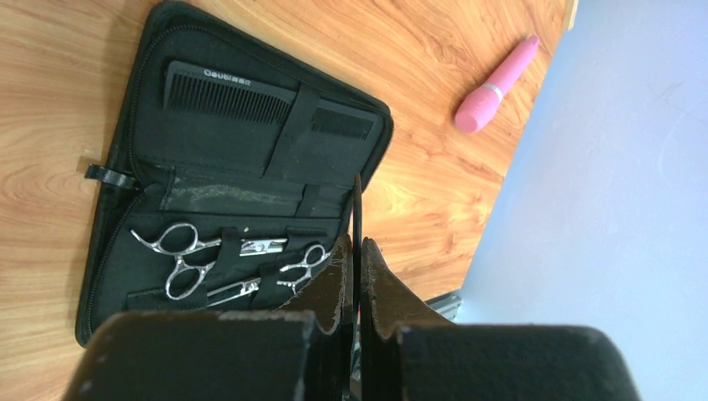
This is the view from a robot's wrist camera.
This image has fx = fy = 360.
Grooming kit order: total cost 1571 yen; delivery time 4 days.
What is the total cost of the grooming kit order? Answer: The total cost of the order is 1571 yen.
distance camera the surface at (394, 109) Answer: 38.5 centimetres
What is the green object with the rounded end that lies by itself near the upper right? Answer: The object is pink, not green.
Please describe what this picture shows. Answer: The picture shows an open black zippered case holding a comb and scissors on a wood-grain surface, with a pink object nearby, a pale blue area at the right and dark gripper fingers in the foreground.
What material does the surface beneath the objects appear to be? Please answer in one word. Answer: Wood
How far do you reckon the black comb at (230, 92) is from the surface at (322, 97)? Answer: 7.5 centimetres
